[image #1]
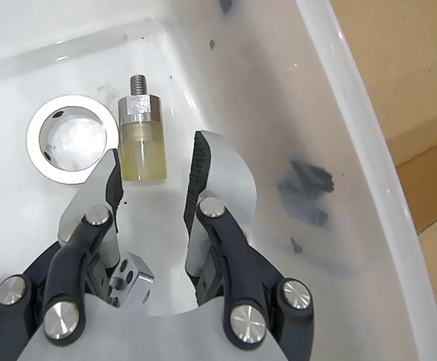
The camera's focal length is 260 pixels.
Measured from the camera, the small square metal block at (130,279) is 12.9 centimetres away.
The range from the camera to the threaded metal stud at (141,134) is 12.7 centimetres.
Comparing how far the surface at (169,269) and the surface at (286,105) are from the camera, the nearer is the surface at (286,105).
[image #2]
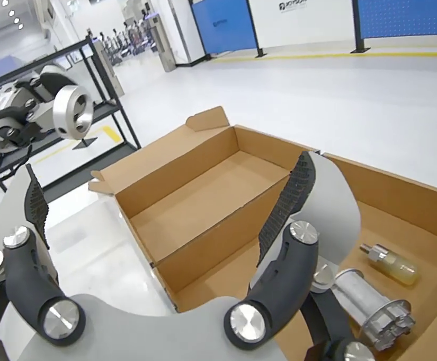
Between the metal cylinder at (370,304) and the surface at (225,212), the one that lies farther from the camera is the surface at (225,212).
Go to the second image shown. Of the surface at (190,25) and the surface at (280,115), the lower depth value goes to the surface at (280,115).
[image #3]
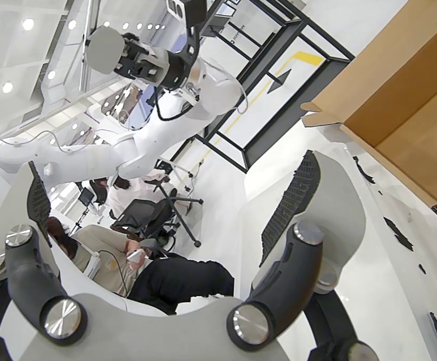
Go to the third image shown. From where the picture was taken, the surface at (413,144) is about 39.5 centimetres away.
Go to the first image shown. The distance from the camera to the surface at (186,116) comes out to 15.5 centimetres.
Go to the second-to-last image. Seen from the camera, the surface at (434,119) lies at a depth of 163.2 centimetres.
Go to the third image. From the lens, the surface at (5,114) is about 372.8 centimetres away.
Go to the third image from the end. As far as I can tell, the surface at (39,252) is 13.1 centimetres from the camera.
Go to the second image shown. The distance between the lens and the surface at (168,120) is 277.7 centimetres.
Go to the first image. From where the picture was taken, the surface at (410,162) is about 21.5 centimetres away.
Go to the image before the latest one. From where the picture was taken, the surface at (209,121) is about 68.5 centimetres away.
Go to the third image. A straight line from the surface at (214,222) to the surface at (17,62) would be 390.1 centimetres long.
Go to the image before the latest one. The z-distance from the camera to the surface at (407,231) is 37.6 centimetres.
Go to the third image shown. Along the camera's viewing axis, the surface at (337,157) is 40.8 centimetres out.
